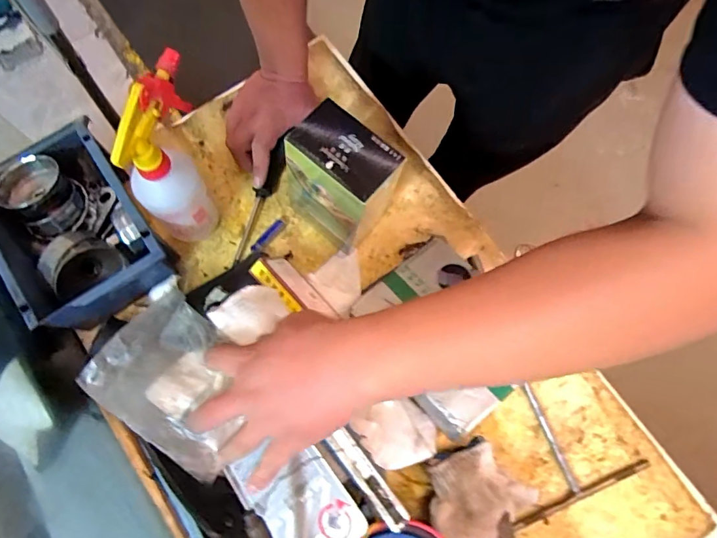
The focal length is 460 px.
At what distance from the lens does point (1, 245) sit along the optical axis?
468mm

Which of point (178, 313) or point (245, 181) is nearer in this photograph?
point (178, 313)

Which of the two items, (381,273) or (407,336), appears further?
(381,273)

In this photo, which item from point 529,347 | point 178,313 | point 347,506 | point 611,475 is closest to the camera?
point 529,347

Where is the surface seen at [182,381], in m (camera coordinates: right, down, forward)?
(-0.178, 0.114, 0.448)

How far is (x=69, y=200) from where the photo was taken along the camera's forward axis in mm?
505

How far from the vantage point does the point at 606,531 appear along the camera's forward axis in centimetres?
56.5

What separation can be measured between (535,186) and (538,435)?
1.233 meters

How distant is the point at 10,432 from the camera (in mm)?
469

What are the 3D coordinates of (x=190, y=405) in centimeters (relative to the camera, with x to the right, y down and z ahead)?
(-16.6, 13.4, 43.8)

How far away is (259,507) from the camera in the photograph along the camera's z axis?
16.41 inches

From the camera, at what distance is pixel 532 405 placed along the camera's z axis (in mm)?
589

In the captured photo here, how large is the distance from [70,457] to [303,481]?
1.049ft

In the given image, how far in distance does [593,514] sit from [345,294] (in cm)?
38.4

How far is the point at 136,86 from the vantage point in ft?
1.167

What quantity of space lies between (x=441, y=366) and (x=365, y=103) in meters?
0.454

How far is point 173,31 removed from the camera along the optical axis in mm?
1587

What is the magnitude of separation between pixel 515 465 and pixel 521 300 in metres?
0.346

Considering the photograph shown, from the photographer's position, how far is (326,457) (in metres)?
0.413

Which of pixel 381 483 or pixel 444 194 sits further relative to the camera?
pixel 444 194

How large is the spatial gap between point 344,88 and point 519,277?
17.70 inches

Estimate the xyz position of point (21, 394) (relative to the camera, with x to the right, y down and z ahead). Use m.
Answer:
(-0.354, 0.133, 0.452)

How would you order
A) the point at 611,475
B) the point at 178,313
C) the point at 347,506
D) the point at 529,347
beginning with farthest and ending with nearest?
the point at 611,475 → the point at 178,313 → the point at 347,506 → the point at 529,347
